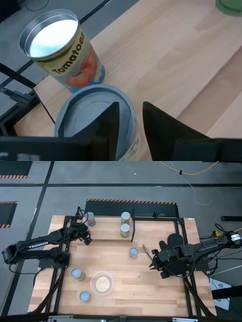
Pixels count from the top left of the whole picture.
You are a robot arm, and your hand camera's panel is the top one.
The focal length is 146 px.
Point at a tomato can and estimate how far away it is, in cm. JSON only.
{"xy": [64, 50], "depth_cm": 13.8}
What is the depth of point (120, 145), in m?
0.10
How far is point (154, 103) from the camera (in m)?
0.19
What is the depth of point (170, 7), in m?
0.26
